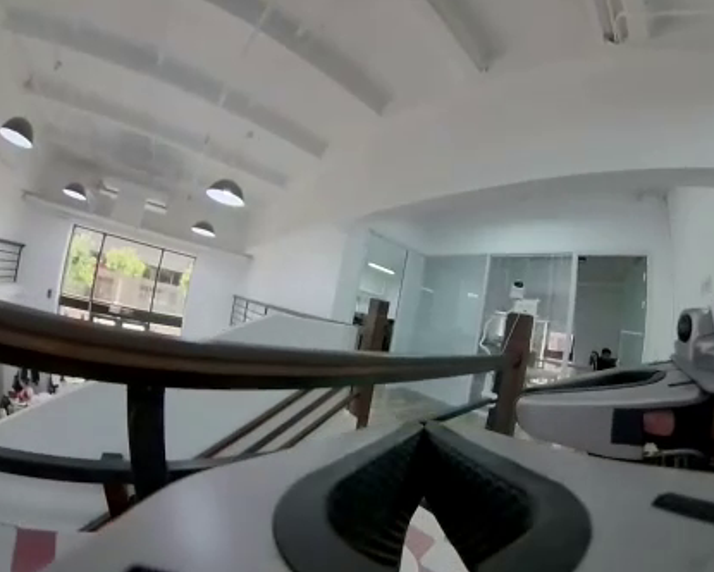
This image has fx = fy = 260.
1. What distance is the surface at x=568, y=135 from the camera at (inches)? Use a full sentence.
The estimated depth of the surface at x=568, y=135 from the camera is 48.2 inches.
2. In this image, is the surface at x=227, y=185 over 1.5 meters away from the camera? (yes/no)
Yes.
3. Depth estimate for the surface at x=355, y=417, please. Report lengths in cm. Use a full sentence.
The surface at x=355, y=417 appears at a camera distance of 243.5 centimeters.
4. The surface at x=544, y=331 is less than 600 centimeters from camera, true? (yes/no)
Yes.
